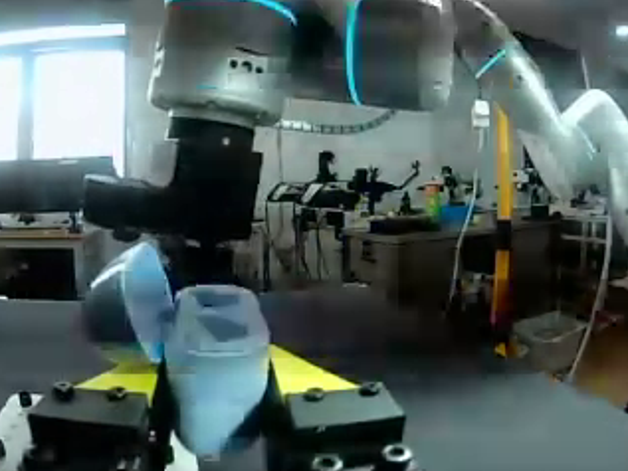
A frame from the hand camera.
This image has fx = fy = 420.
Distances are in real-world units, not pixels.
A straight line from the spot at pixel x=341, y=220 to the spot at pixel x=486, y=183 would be 54.4in long.
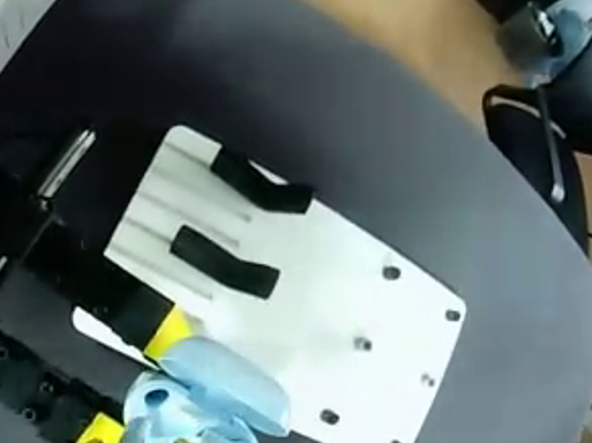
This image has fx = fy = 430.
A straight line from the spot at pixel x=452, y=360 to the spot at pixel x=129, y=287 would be 13.1in long.
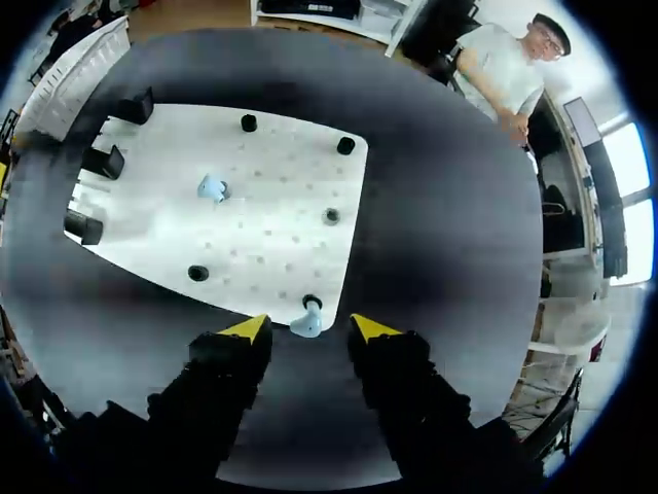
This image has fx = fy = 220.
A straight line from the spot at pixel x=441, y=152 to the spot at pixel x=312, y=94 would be 5.8in long.
